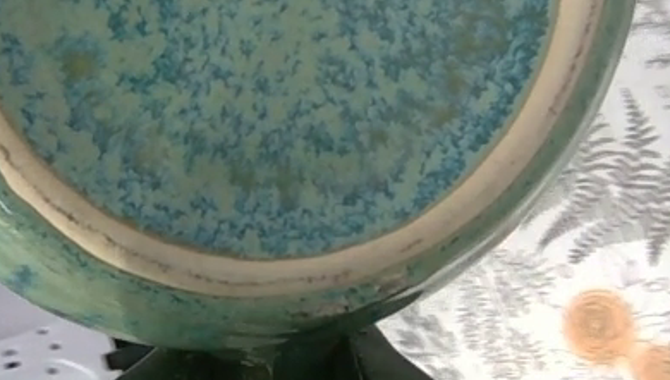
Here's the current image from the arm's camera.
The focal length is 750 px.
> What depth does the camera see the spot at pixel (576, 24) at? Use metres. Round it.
Approx. 0.08 m.
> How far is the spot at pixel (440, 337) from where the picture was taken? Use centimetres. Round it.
Approx. 49 cm.
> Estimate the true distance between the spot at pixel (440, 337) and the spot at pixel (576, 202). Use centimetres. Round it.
Approx. 13 cm.
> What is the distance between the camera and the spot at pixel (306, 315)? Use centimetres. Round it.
Approx. 9 cm.
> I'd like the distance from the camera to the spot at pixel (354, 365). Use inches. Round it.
Approx. 4 in.
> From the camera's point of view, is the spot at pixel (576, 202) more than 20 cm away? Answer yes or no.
Yes.
